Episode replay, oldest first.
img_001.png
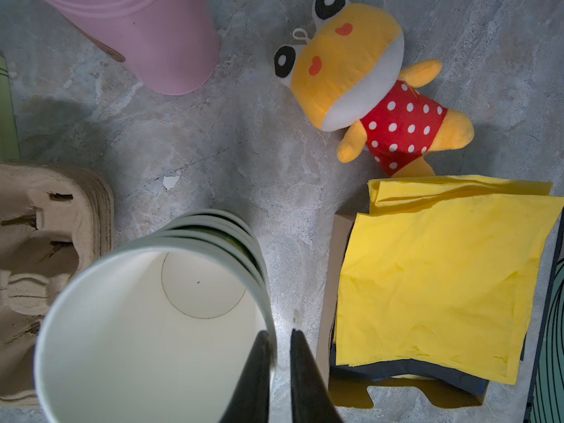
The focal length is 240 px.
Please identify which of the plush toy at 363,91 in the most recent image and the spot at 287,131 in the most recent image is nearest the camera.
the plush toy at 363,91 in the most recent image

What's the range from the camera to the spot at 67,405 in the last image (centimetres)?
9.1 centimeters

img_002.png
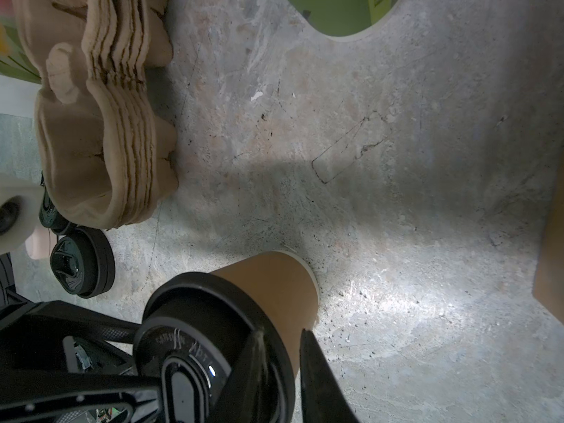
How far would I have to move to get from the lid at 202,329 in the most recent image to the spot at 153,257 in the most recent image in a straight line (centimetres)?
21.0 centimeters

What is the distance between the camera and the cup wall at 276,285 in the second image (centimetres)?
13.6 centimeters

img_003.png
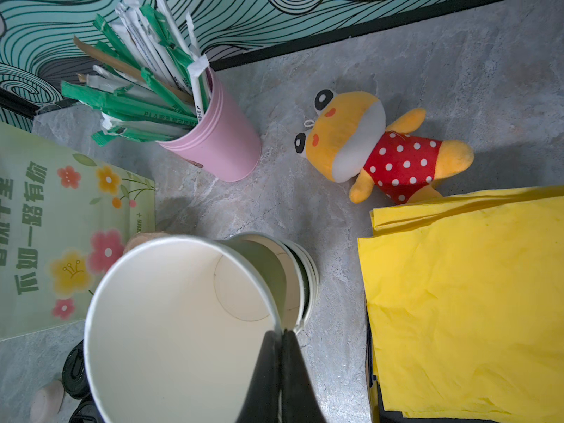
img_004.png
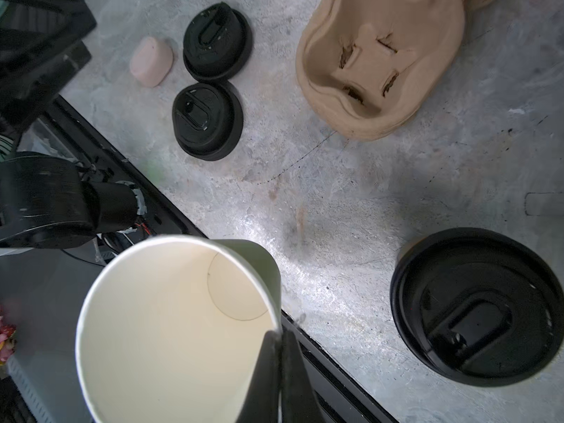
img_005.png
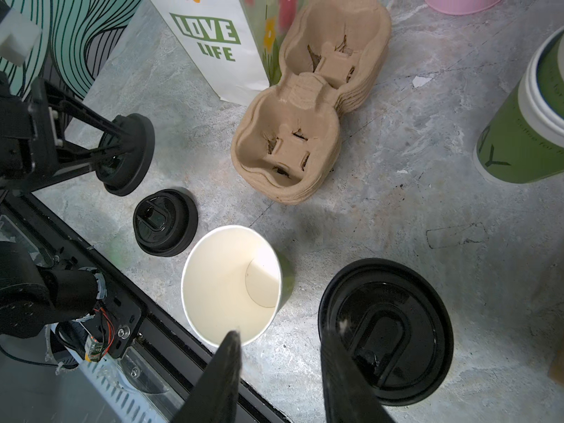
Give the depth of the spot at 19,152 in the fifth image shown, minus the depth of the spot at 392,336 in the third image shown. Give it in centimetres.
-12.1 centimeters

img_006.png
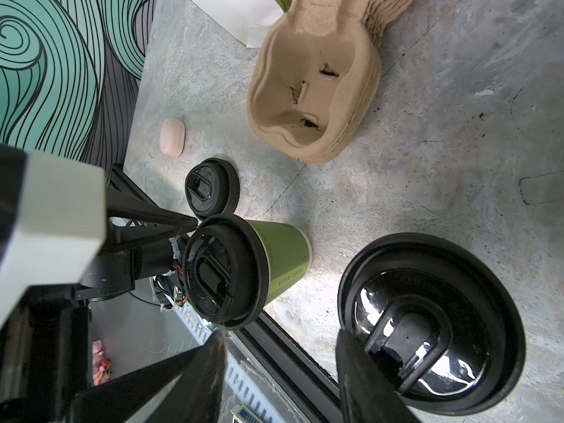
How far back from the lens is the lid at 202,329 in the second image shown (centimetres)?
9.6 centimeters

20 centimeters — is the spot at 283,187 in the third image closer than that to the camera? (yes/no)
no

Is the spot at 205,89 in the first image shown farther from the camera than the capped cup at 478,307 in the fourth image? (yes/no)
yes

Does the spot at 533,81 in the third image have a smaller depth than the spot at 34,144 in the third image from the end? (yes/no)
yes

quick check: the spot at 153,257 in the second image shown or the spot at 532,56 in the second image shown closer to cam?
the spot at 532,56 in the second image shown

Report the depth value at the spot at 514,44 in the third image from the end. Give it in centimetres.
20.7 centimeters

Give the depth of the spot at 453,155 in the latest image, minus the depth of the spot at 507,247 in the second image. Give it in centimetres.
6.5 centimeters

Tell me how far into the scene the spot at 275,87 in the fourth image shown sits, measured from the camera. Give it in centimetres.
27.9 centimeters

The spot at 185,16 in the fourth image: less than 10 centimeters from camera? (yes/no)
no

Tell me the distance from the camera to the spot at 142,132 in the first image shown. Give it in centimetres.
27.2 centimeters

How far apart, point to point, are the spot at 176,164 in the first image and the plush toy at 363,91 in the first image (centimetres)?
21.7 centimeters

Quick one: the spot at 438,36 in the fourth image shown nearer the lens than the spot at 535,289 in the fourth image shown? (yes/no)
no

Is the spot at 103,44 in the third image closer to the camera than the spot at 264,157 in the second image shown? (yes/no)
no

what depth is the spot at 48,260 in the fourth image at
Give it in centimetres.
42.2 centimeters

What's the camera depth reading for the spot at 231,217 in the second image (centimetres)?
21.4 centimeters

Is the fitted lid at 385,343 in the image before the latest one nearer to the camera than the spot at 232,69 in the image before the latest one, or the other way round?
the fitted lid at 385,343 in the image before the latest one

